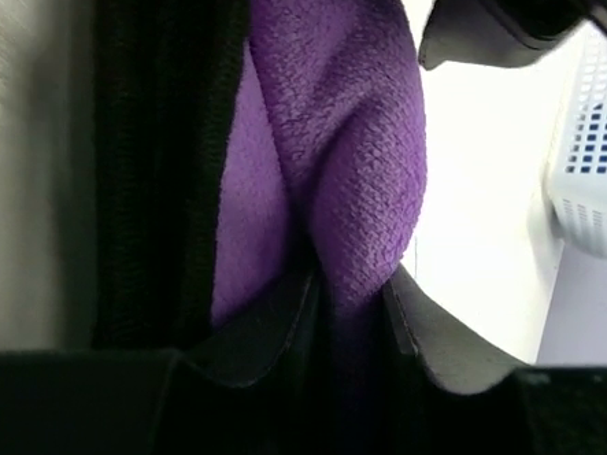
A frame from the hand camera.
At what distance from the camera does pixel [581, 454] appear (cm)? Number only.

3.2

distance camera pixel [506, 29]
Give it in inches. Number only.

3.1

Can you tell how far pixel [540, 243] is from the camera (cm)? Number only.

50.7

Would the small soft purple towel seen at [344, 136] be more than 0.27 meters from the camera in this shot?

no

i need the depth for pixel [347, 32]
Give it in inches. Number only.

4.5

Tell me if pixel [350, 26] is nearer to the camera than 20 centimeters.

yes

